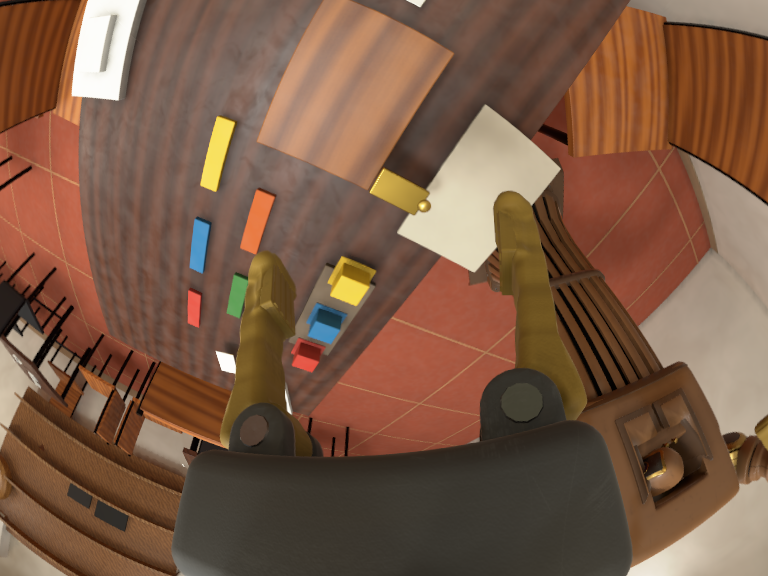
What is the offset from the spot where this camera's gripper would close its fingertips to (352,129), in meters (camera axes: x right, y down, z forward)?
(-0.033, -0.142, 0.134)

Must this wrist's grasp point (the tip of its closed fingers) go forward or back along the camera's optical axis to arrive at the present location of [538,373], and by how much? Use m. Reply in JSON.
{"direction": "back", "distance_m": 0.078}

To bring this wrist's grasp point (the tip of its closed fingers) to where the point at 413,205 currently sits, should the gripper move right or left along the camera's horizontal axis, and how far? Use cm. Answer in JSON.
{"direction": "right", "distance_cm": 3.2}

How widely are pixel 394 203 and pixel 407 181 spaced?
0.098 ft

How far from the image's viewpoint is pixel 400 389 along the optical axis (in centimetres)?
215.0

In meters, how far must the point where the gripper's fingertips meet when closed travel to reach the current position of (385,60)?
0.216

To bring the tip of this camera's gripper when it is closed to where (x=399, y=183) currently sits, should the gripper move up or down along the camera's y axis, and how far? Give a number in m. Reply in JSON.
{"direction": "up", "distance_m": 0.092}

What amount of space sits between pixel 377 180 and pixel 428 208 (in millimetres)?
65

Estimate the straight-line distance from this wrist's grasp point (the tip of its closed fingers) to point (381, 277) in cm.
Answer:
34.4

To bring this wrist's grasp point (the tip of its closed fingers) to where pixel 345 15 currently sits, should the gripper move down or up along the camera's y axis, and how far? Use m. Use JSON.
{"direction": "up", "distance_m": 0.236}

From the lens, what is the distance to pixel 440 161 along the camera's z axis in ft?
1.159

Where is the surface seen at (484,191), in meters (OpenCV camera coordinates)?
(0.139, -0.134, 0.373)

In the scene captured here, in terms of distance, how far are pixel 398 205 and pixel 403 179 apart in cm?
3.2

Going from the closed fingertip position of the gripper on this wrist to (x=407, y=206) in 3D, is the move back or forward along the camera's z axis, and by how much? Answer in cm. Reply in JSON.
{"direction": "forward", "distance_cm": 18.4}

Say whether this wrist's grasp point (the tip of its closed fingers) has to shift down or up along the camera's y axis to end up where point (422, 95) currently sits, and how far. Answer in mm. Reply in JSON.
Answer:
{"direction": "up", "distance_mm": 171}

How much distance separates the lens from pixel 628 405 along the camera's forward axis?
1.285 ft

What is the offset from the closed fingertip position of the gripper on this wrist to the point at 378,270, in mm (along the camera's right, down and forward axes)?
(-10, -7, 335)

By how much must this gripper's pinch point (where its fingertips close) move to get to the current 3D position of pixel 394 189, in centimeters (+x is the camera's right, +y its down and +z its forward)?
(1.1, -8.7, 17.1)

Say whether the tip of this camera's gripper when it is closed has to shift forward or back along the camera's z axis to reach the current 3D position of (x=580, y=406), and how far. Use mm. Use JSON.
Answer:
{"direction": "back", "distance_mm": 84}

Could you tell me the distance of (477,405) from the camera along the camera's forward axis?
7.849 ft
